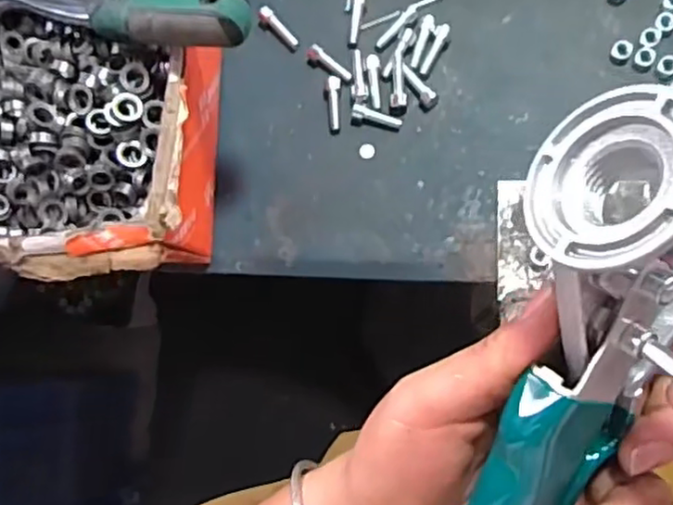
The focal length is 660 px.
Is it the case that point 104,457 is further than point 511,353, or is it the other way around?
point 104,457

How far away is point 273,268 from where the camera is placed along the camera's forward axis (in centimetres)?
34.3

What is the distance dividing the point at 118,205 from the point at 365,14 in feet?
0.534

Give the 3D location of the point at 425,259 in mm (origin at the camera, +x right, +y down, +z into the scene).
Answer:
(46, 4, 339)

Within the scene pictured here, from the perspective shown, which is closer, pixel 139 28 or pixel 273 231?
pixel 139 28

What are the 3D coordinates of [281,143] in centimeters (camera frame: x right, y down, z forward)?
(-2.8, -5.6, 35.3)

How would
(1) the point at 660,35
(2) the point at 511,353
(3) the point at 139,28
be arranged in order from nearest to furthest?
(2) the point at 511,353
(3) the point at 139,28
(1) the point at 660,35

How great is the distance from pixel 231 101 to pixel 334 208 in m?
0.079

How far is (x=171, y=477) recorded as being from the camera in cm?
45.1

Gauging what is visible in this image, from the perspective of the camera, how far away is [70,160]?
294mm

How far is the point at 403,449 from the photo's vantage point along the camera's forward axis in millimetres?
207

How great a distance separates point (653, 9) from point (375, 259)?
18.8 cm

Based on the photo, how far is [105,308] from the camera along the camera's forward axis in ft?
2.607

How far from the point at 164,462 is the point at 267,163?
9.34 inches

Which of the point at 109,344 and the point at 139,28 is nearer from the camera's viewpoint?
the point at 139,28

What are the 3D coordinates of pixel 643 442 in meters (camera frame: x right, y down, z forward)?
(0.095, 0.059, 0.194)

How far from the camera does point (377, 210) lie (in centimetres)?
34.5

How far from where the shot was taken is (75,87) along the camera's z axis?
298mm

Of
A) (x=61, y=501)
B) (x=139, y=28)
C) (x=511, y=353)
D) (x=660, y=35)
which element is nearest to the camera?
(x=511, y=353)

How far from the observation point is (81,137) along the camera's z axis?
296 mm

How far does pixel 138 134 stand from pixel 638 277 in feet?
0.697

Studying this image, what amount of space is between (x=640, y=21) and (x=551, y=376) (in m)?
0.234

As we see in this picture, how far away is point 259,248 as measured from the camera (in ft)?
1.135
